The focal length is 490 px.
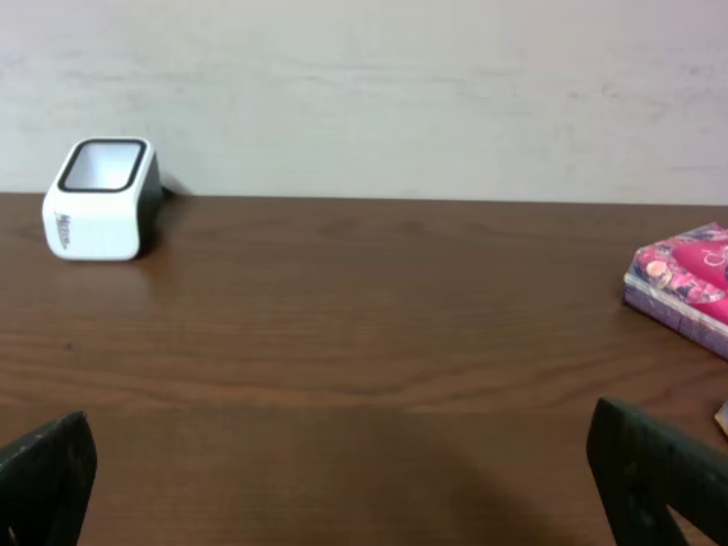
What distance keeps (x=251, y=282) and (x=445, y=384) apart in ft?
0.642

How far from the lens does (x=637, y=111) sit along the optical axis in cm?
57.4

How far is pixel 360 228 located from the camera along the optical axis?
0.543 metres

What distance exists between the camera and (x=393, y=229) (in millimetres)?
543

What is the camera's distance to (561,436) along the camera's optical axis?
31.2cm

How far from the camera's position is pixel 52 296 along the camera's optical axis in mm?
403

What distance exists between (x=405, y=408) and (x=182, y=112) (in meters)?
0.407

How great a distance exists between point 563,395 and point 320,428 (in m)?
0.167

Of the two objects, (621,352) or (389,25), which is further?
(389,25)

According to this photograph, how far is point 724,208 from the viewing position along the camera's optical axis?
2.083 feet

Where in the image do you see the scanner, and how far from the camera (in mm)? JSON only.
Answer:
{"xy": [102, 200], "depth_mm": 416}

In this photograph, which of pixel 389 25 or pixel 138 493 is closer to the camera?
pixel 138 493

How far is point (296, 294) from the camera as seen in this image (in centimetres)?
42.6

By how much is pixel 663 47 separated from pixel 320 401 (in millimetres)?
520

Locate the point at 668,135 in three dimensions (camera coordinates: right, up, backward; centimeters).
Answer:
(35.2, 16.0, -59.2)

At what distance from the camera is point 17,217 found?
0.521m

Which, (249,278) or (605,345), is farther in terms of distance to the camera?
(249,278)

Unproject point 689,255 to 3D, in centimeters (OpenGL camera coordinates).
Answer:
(25.5, 1.4, -40.2)
